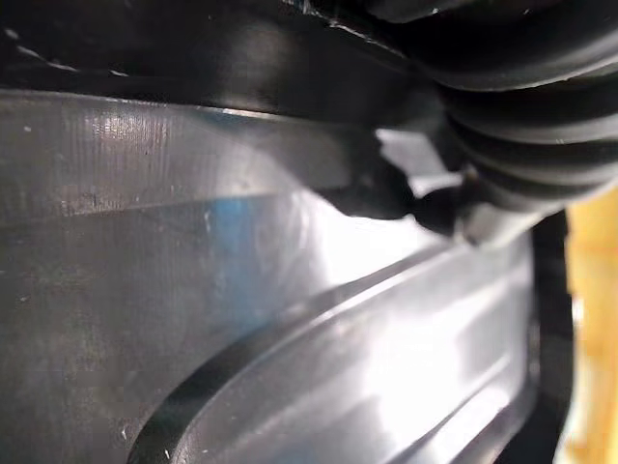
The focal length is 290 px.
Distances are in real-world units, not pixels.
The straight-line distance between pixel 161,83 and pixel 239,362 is 0.06 m.
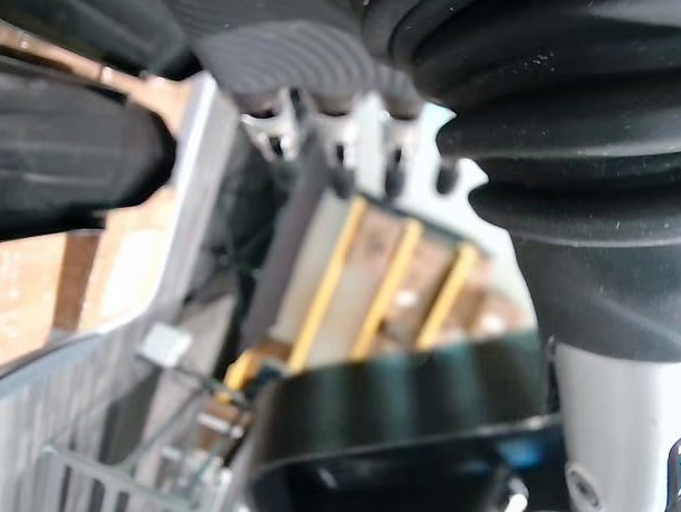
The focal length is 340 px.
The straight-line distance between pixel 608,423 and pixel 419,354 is 0.08 m.
